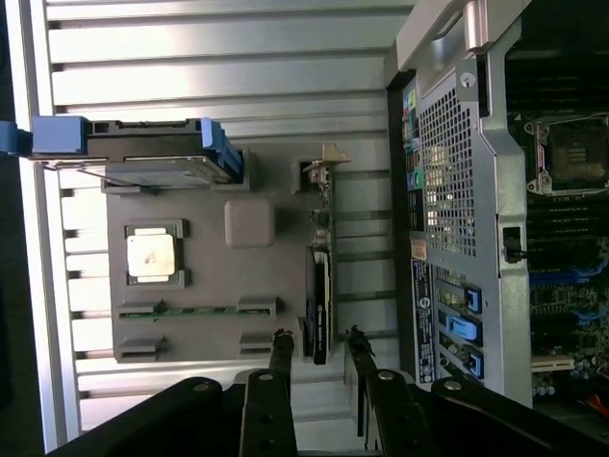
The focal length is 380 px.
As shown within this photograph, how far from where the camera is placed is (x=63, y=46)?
0.360m

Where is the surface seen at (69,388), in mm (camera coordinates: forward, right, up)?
(366, -231, -157)

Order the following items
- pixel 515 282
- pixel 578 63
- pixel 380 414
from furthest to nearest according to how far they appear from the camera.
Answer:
pixel 578 63 → pixel 515 282 → pixel 380 414

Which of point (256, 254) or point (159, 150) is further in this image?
point (256, 254)

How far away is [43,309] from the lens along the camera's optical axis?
362 mm

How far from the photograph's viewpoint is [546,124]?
0.353 metres

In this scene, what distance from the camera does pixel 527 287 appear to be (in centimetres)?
20.5

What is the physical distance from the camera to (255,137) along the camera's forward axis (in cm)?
36.6

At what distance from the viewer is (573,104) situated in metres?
0.354

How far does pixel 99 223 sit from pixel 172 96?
0.141 metres

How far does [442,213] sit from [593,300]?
0.210 metres

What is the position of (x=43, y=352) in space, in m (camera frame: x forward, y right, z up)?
(0.363, -0.254, -0.121)

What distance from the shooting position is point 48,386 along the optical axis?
36.5cm

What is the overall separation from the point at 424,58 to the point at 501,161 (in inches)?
4.95

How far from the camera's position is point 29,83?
1.173 ft

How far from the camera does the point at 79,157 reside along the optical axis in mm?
209

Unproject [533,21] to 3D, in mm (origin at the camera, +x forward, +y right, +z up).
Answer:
(279, 169, 153)

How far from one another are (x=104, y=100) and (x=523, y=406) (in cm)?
40.2

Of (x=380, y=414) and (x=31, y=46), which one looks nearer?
(x=380, y=414)

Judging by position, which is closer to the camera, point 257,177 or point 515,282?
point 515,282

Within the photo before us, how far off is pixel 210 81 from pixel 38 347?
1.010 feet

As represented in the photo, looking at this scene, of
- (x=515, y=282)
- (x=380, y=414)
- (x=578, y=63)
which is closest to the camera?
(x=380, y=414)

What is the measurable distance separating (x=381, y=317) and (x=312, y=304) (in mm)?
110
